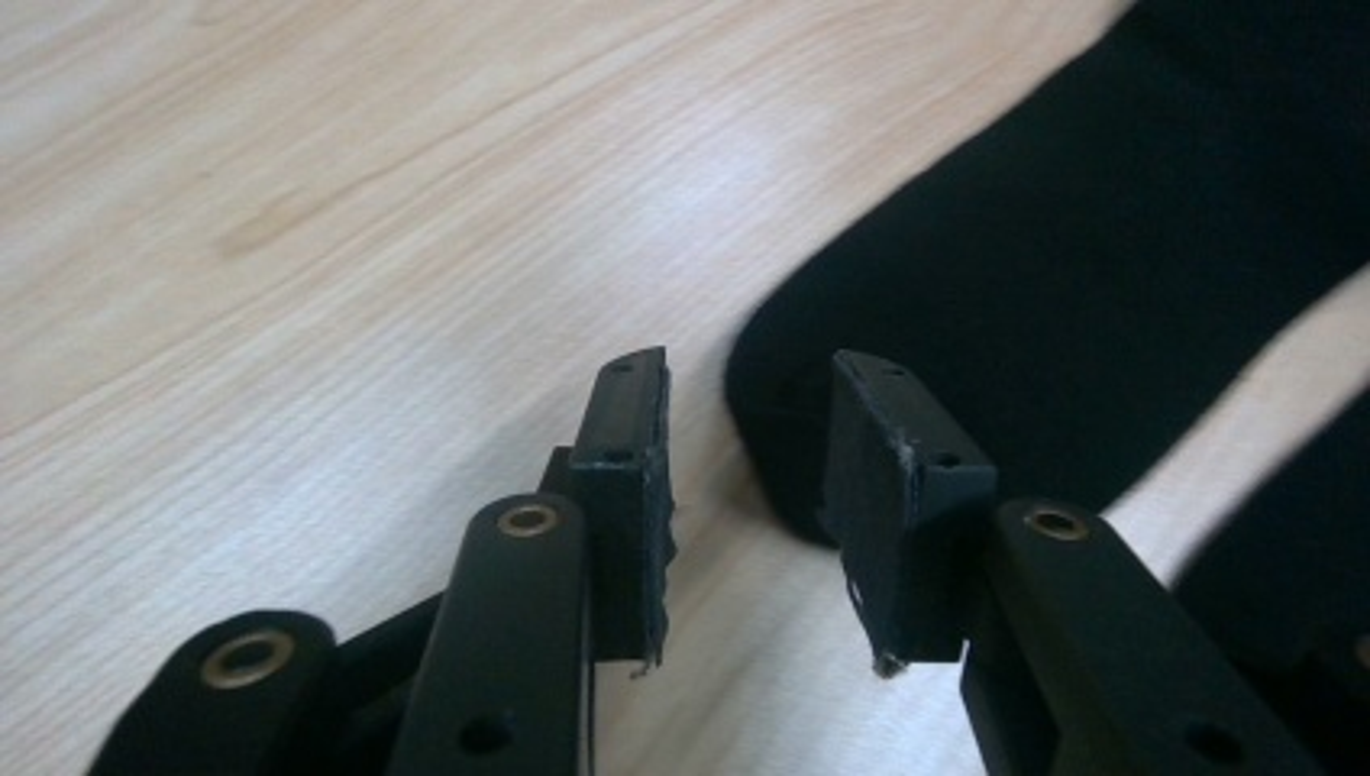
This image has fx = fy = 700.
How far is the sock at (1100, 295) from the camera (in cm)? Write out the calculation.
Physical span ≈ 8.0 cm
Edge pixels: (977, 137), (1195, 418)
Span in pixels = √((1195 − 977)² + (418 − 137)²) = 356 px
Distance = focal length × physical span / span in pixels = 700 × 8.0 / 356 = 15.7 cm
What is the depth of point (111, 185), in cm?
14.8
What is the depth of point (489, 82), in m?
0.16
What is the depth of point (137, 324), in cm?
13.8
